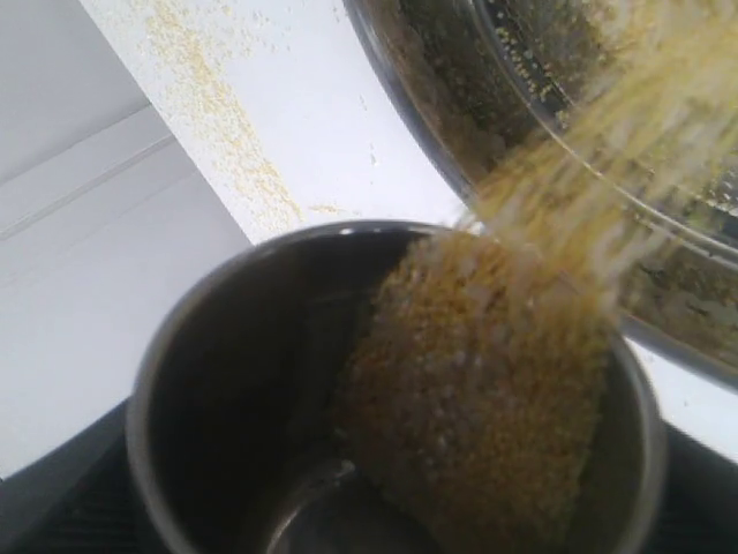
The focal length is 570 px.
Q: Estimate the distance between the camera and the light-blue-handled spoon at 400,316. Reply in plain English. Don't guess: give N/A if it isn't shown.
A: N/A
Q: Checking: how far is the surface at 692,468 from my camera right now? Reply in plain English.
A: Roughly 7.2 cm.
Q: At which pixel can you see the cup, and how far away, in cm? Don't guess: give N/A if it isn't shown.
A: 157,381, 8.5 cm
